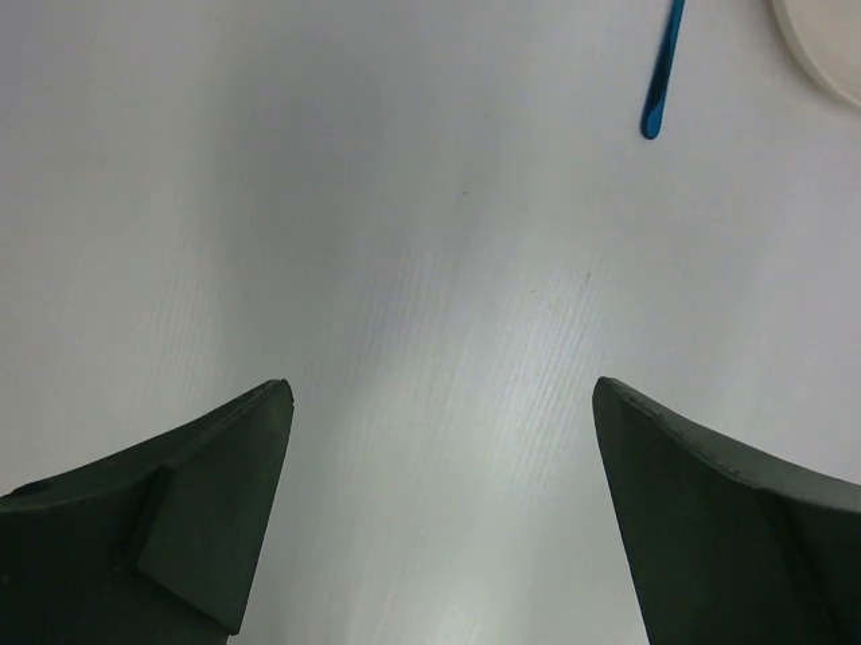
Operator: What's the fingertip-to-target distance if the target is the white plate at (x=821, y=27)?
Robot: 12.0 inches
